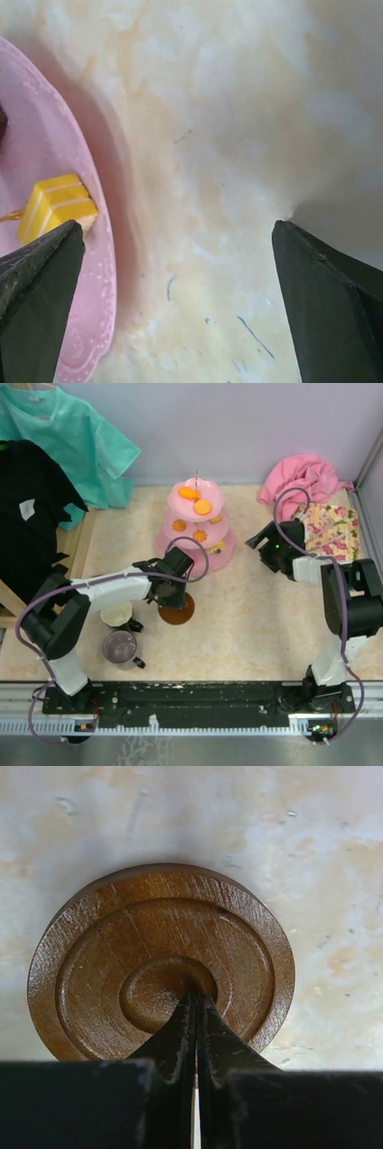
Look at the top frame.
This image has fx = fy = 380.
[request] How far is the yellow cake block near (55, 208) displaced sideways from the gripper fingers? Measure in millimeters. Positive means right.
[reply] -74
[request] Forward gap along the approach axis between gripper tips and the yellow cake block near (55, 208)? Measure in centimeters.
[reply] 5
